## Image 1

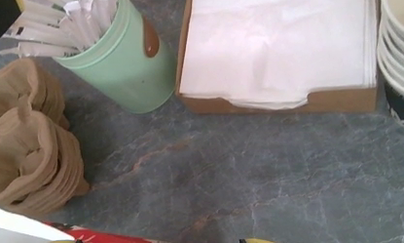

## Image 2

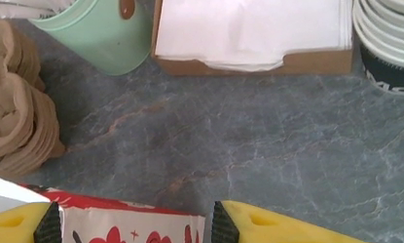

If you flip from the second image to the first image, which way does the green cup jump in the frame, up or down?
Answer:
down
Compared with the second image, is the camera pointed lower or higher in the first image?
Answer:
higher
